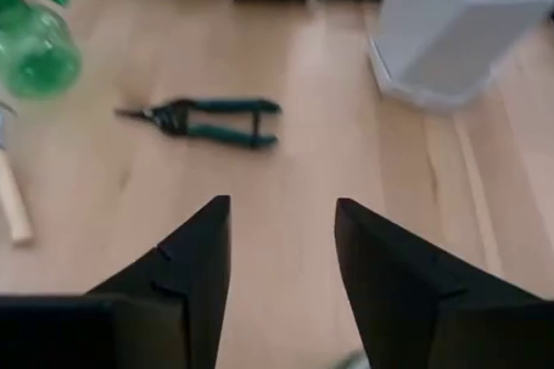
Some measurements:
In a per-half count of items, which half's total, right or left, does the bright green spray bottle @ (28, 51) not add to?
right

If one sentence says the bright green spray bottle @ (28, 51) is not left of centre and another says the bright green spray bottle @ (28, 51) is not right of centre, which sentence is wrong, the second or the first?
the first

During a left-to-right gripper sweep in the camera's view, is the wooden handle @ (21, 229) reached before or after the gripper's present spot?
before

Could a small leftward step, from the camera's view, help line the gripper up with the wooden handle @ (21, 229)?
yes

